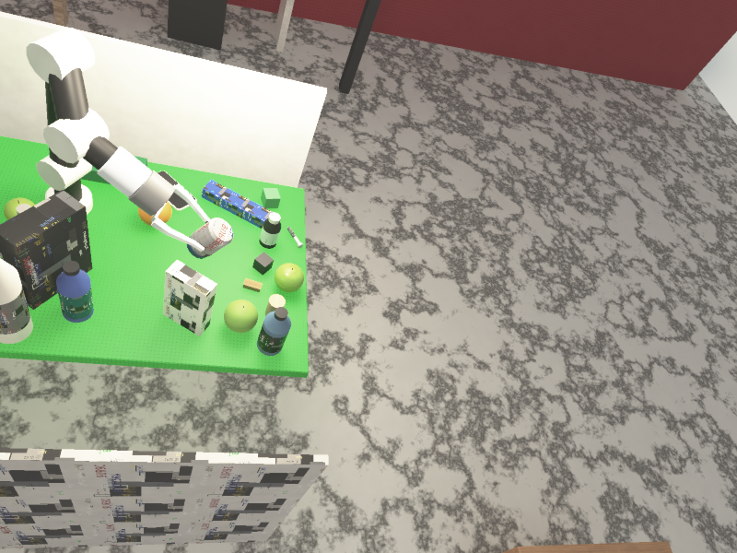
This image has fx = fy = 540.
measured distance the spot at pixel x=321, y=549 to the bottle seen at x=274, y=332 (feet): 3
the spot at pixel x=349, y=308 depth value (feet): 7
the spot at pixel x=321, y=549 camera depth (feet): 6
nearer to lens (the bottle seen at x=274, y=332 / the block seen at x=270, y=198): bottle
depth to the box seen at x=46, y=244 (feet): 4
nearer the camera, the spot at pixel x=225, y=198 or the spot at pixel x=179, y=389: spot at pixel x=225, y=198
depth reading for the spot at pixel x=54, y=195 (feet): 4
